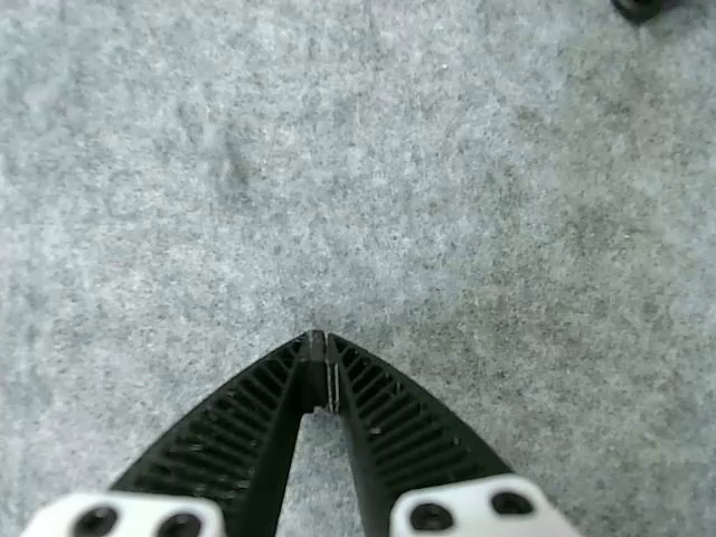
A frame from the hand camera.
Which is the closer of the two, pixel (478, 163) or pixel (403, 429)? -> pixel (403, 429)
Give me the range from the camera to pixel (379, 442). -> 0.090 m
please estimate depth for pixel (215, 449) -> 0.090 m
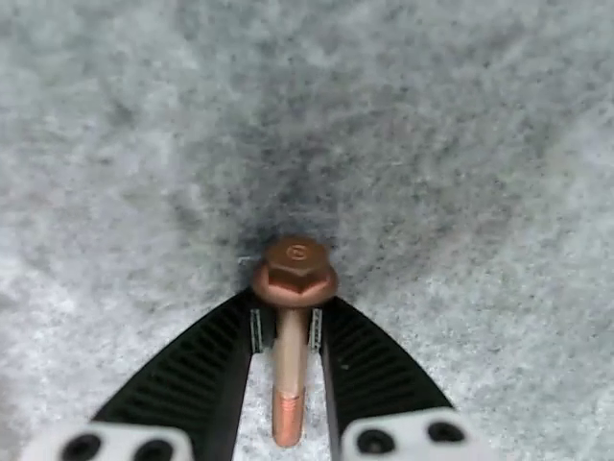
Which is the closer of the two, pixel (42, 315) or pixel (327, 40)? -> pixel (327, 40)
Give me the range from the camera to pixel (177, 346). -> 0.101 m
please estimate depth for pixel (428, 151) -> 0.102 m
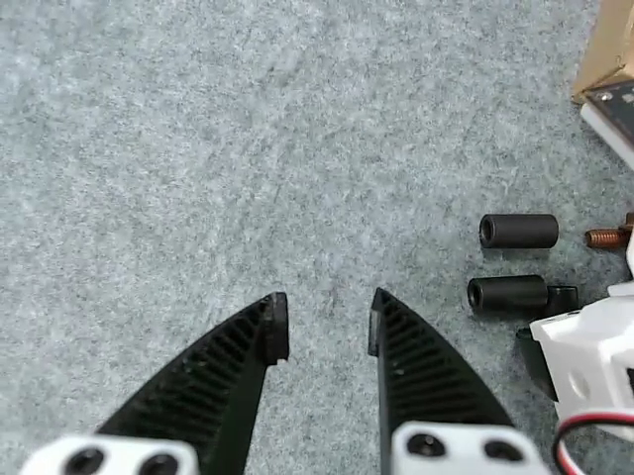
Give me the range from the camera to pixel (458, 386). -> 0.094 m
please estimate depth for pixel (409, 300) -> 0.232 m
